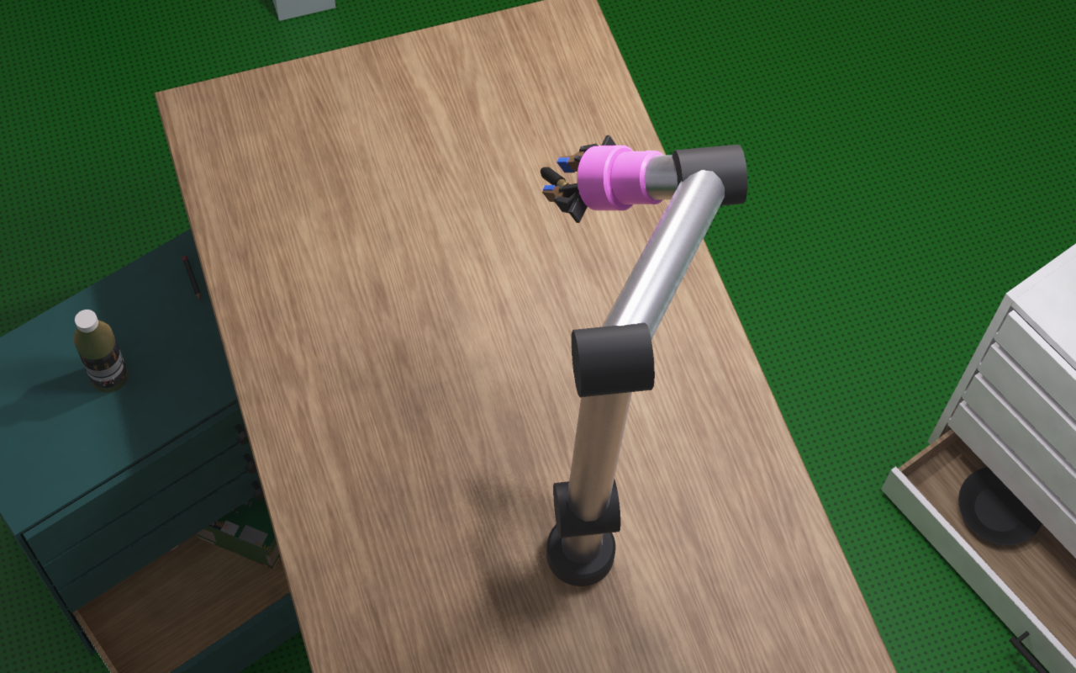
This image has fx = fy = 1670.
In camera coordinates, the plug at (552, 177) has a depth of 199cm.
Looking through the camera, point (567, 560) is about 210cm away.
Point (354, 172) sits 242cm from the camera.
